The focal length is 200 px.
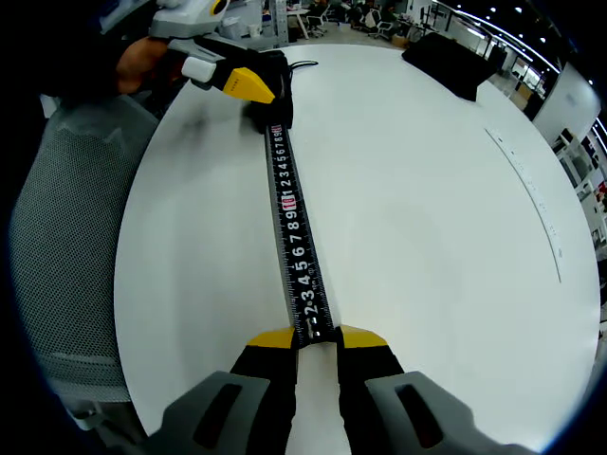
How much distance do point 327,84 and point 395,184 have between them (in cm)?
20.9

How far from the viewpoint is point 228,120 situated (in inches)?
8.67

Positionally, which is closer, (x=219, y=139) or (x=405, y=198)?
(x=405, y=198)

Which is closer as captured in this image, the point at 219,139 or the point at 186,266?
the point at 186,266

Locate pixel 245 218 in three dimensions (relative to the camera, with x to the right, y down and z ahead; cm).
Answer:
(-5.4, -1.2, 15.9)

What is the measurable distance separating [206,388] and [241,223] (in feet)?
0.42

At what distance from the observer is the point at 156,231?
0.16 m

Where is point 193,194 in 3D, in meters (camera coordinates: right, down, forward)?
(-0.118, -0.038, 0.173)

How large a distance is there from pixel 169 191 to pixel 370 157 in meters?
0.22

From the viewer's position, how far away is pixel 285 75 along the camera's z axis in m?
0.15

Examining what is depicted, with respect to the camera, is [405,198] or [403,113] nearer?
[405,198]

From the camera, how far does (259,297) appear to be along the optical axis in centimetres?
13.4

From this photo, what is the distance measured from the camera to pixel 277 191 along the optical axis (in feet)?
0.51

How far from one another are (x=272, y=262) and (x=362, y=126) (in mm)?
178

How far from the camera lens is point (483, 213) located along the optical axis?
15.6cm

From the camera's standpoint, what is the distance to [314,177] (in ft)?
0.57

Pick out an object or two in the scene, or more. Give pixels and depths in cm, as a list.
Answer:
- blade [292, 212]: 14.6 cm

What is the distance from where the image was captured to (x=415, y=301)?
5.06 inches
